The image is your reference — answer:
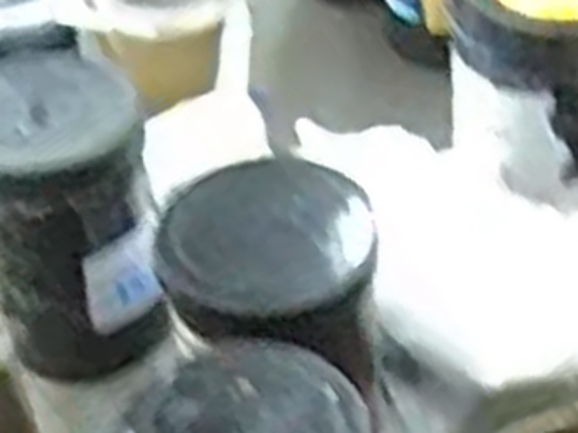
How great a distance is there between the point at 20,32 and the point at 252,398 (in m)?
0.471

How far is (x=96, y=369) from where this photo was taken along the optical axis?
2.781ft

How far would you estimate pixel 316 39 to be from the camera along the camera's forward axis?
1084mm

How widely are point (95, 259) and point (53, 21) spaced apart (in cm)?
25.9

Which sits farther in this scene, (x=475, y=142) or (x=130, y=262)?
(x=475, y=142)

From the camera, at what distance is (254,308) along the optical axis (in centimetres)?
65.6

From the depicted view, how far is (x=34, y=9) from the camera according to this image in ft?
3.286

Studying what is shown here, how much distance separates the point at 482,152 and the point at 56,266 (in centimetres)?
29.0

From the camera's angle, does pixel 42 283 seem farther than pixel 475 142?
No

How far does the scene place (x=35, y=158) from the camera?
743 millimetres

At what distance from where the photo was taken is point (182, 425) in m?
0.599

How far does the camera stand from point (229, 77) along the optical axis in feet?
2.995

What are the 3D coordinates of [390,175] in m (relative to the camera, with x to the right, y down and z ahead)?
(0.068, -0.028, 0.920)

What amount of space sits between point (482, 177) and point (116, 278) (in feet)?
0.808

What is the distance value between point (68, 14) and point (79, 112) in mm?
257

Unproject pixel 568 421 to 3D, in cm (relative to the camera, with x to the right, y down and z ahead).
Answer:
(11.8, 8.7, 57.5)

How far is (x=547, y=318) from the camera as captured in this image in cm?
83.2

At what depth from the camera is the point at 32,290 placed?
773 millimetres

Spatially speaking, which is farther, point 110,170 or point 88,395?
point 88,395

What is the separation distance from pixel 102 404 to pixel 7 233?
5.74 inches

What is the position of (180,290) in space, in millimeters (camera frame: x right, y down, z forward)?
(-51, 35, 656)
